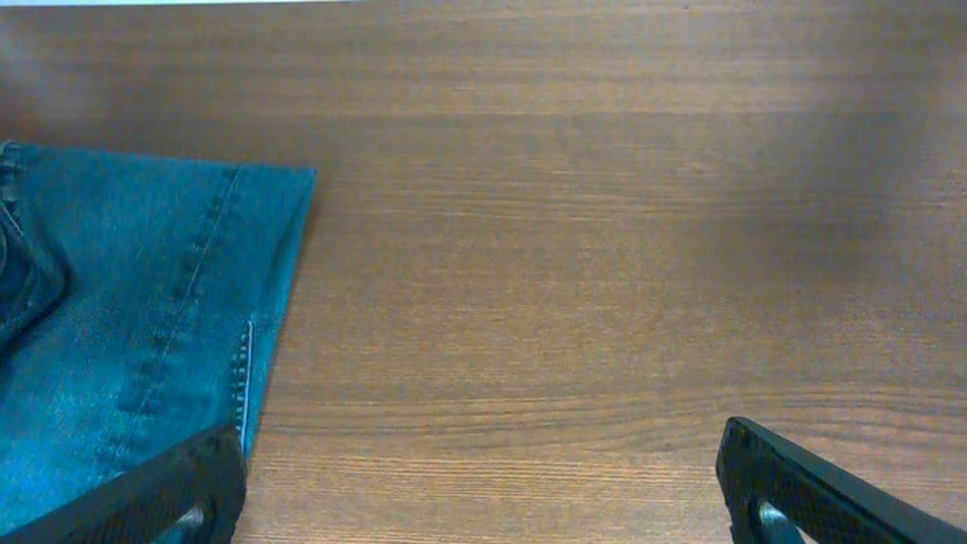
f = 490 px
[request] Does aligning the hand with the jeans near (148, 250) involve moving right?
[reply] no
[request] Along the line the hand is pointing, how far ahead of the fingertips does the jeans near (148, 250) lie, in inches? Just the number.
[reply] 9.3
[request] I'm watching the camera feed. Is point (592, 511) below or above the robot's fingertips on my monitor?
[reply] below
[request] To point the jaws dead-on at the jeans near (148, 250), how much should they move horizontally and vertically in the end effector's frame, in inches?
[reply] left: 9.1, down: 2.4
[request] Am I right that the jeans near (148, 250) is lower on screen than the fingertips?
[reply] no
